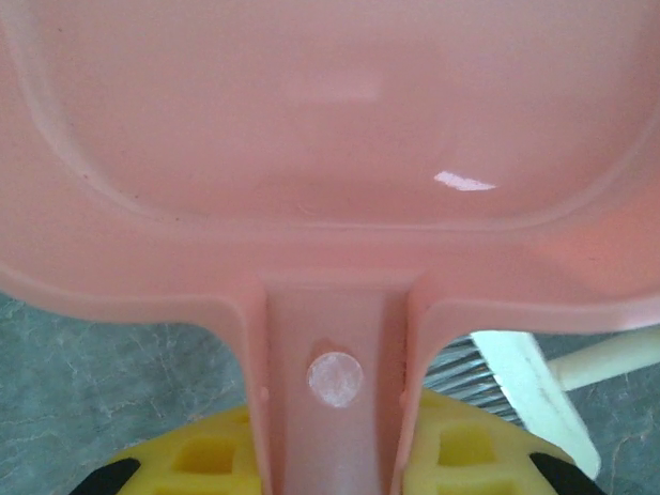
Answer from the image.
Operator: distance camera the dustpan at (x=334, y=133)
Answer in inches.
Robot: It's 3.1 inches away.
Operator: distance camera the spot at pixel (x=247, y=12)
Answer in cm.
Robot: About 7.5 centimetres.
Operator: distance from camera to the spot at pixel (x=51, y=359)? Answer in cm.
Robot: About 27.7 centimetres from the camera.
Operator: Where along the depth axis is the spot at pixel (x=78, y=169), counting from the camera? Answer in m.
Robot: Somewhere near 0.081 metres.
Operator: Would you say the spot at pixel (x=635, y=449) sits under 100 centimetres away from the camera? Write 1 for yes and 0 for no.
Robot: 1
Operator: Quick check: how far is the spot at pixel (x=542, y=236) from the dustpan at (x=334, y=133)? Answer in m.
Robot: Estimated: 0.042 metres.
